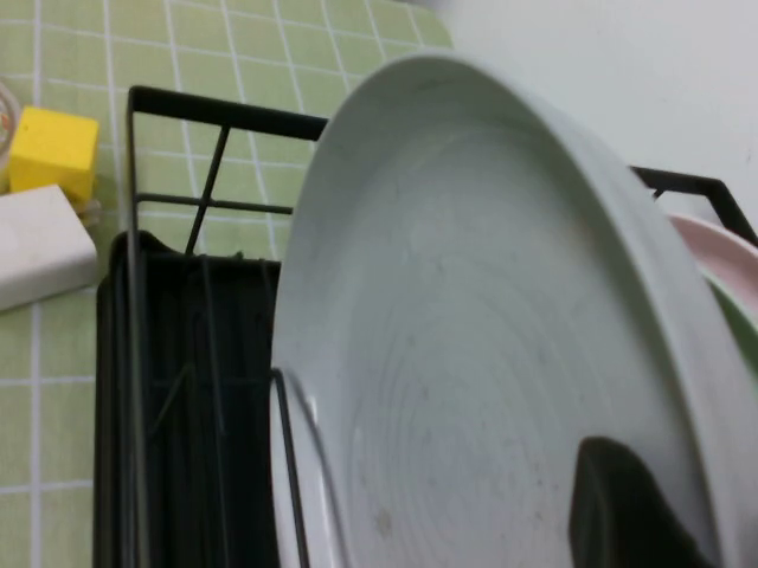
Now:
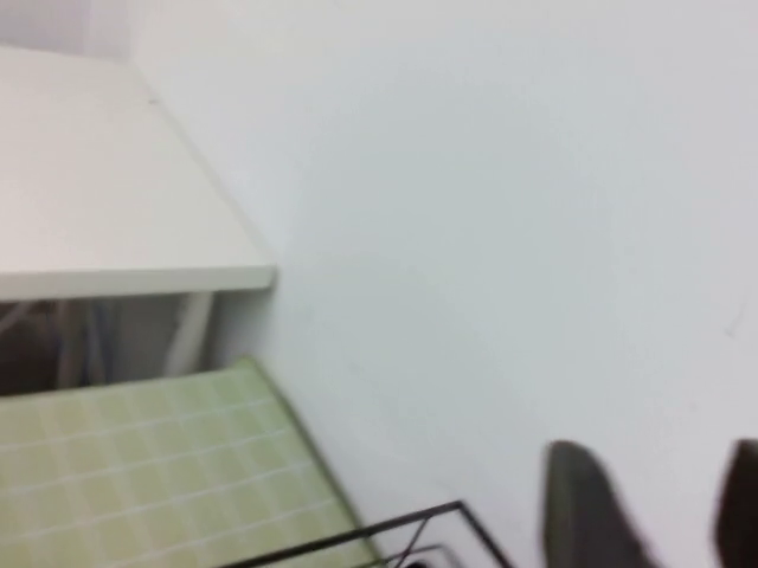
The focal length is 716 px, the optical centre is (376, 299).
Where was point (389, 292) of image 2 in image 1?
out of view
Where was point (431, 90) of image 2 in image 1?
out of view
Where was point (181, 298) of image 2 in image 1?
out of view
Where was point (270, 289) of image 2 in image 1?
out of view
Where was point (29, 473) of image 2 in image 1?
[129, 28]
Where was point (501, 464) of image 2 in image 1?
out of view
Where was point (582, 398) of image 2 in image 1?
out of view
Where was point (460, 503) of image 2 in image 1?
[710, 185]
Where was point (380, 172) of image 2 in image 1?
out of view
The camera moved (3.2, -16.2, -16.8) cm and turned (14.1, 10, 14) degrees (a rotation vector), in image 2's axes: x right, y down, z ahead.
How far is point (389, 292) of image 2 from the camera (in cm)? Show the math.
In image 1: out of view, so can't triangulate
Depth ≈ 69.2 cm
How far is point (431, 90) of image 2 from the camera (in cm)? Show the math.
In image 1: out of view, so can't triangulate
Depth ≈ 61.9 cm
